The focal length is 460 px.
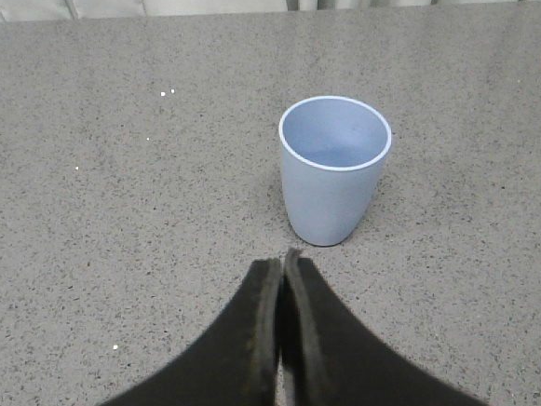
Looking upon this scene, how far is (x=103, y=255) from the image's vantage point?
1.223 ft

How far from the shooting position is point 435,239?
1.257 ft

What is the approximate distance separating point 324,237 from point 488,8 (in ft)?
1.641

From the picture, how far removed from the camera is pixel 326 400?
0.064 metres

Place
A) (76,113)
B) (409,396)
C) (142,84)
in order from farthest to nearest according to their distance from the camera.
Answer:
(142,84) → (76,113) → (409,396)

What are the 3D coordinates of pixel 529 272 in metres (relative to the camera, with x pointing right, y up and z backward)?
(0.205, -0.055, -0.363)

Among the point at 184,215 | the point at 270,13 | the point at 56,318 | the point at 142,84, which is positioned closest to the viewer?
the point at 56,318

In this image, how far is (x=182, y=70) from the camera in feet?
1.783

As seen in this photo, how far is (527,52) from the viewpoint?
573 mm

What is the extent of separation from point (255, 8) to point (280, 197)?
34.3 cm

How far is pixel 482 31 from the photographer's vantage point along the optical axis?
0.607 m

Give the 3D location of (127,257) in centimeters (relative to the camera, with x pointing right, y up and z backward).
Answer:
(-11.5, -4.3, -37.2)

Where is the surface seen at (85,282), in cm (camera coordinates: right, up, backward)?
(-14.1, -6.0, -35.7)

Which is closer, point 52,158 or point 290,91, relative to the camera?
point 52,158

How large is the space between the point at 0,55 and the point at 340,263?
1.595 ft

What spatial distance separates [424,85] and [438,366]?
1.094 ft

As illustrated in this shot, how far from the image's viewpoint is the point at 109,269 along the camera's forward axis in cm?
36.4

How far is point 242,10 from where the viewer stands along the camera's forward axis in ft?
2.064

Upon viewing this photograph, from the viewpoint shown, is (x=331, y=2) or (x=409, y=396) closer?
(x=409, y=396)

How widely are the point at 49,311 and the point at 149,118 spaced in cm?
22.2

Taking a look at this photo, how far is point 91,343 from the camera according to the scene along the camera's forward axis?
32.6 cm

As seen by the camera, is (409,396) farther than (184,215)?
No
